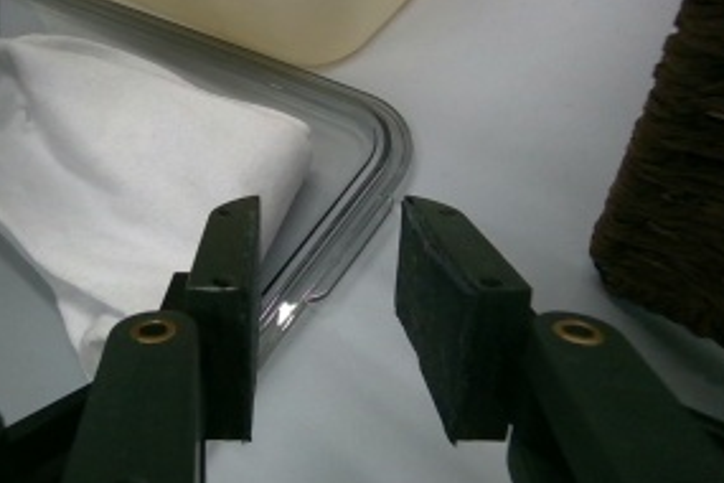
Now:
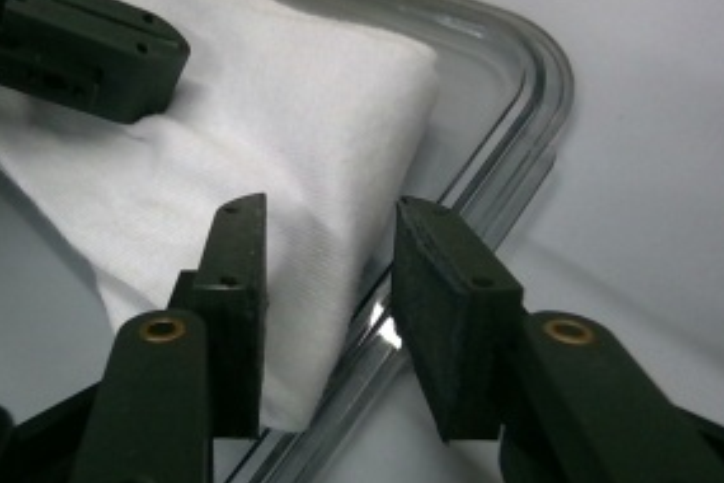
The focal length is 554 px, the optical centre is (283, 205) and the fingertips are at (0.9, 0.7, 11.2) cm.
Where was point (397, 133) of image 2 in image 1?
[279, 181]
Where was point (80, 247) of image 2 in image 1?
[44, 264]
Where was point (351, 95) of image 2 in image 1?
[246, 152]
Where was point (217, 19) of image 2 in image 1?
[134, 94]
